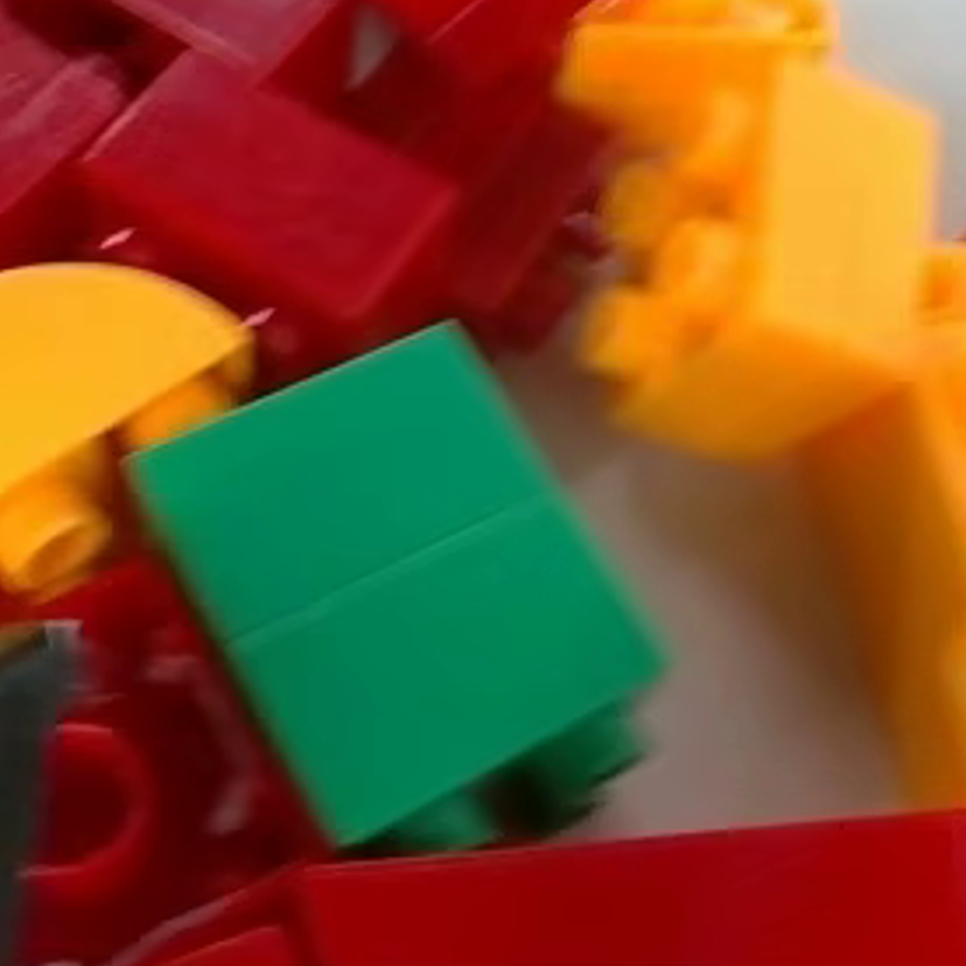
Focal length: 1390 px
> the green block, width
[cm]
3.1 centimetres
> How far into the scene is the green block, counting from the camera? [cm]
11.3 centimetres
